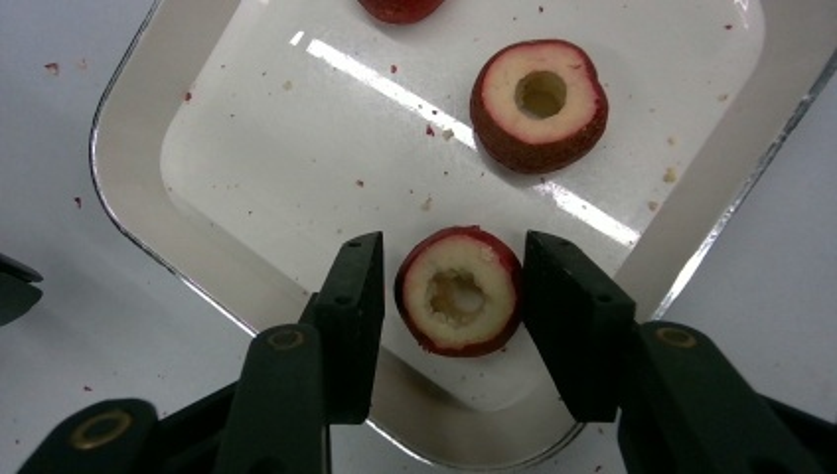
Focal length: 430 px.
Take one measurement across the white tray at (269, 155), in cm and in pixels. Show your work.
Physical size ≈ 16.5 cm
Edge pixels: (93, 165), (760, 165)
Apparent size = 760 − 93 = 667 px
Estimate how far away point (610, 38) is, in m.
0.110
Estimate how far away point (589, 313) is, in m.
0.068
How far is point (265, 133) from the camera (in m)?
0.127
